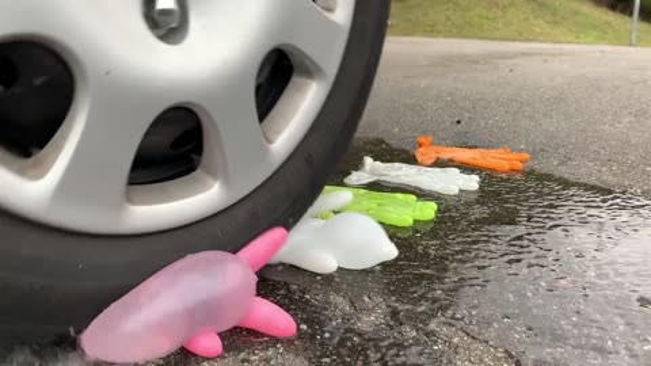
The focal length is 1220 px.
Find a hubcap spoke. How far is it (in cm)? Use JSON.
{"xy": [99, 153], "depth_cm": 105.9}
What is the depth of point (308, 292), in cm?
119.6
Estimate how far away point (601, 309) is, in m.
1.170
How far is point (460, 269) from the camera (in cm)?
125.2
